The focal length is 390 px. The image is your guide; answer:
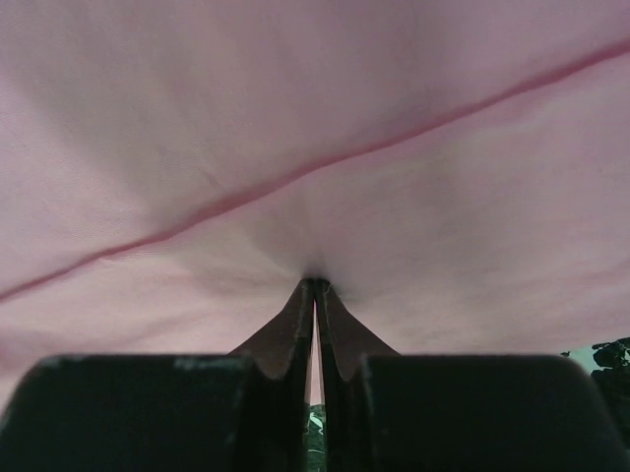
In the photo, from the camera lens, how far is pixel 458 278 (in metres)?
0.144

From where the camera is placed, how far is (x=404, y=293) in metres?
0.150

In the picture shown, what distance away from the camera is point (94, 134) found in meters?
0.118

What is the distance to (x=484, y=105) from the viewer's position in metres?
0.107

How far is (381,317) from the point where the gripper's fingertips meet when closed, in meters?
0.032

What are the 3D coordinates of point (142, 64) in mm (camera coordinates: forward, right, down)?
(105, -49, -49)

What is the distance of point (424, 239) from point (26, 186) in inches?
5.43

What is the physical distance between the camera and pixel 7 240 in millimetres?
144

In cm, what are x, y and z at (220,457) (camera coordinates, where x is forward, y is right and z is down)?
(3.0, -0.8, 1.7)

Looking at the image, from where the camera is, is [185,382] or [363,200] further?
[363,200]

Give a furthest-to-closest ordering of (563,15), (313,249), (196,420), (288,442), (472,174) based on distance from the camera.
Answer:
(313,249), (472,174), (563,15), (288,442), (196,420)

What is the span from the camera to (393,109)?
0.109 metres

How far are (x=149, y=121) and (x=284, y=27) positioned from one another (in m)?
0.049

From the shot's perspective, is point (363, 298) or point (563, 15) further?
point (363, 298)

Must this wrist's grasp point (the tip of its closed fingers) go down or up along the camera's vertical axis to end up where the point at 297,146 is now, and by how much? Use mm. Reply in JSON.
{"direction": "up", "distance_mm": 48}

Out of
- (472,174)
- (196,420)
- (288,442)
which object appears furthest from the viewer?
(472,174)

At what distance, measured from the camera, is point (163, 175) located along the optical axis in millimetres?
124

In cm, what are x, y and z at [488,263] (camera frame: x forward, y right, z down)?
(13.9, 6.1, 0.8)

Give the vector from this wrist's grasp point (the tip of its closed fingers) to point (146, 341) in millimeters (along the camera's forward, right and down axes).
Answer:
(25, -77, 27)

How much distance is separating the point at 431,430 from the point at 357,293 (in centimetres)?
12.1

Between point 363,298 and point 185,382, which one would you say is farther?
point 363,298

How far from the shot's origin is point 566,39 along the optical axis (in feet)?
0.318

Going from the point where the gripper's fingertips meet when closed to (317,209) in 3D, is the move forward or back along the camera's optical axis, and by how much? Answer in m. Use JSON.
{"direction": "back", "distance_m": 0.020}

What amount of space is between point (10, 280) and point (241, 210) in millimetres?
107

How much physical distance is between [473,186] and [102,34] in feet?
0.376

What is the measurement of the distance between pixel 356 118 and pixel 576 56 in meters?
0.059

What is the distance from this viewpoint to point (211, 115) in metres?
0.112
